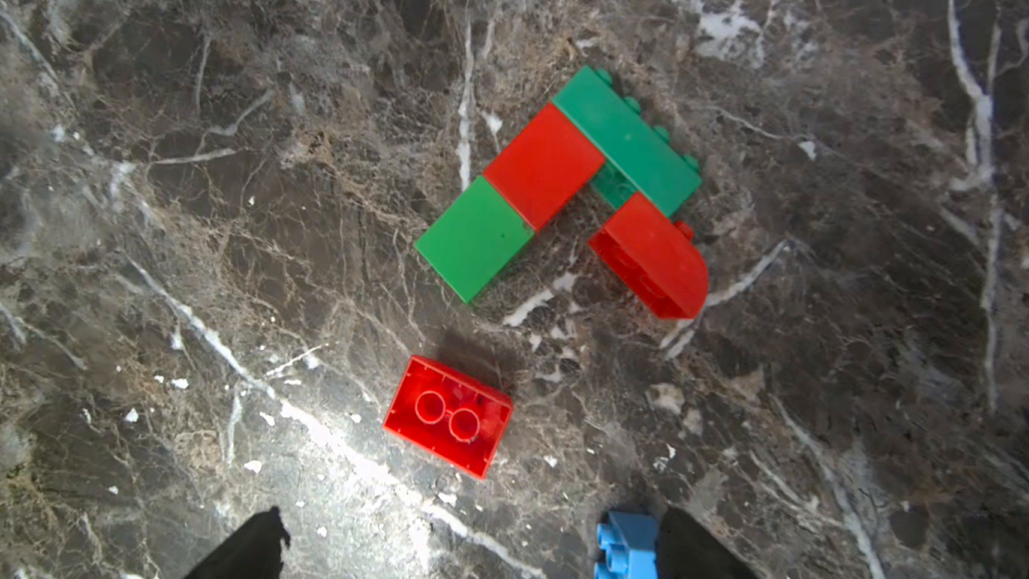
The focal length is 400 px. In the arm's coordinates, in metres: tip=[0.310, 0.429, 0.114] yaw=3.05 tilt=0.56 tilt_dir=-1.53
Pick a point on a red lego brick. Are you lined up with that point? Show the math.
Red lego brick: at (449, 414)
Going straight down, the gripper lands at: (478, 446)
Error right in the picture ≈ -0.013 m
Error up in the picture ≈ 0.011 m
Picture right, in the arm's axes = (cos(yaw), sin(yaw)) = (cos(3.05), sin(3.05)) = (-0.996, 0.091)
Picture up, in the arm's axes = (-sin(yaw), cos(yaw)) = (-0.091, -0.996)
Move = error right × picture right + error up × picture up = -0.013 × (-0.996, 0.091) + 0.011 × (-0.091, -0.996) = (0.012, -0.012) m
Goal = tip + move = (0.310, 0.429) + (0.012, -0.012) = (0.322, 0.417) m
Length of the move = √(0.012² + (-0.012)²) = 0.017 m
Lined up (within 0.02 m)? 0.017 < 0.02, so yes
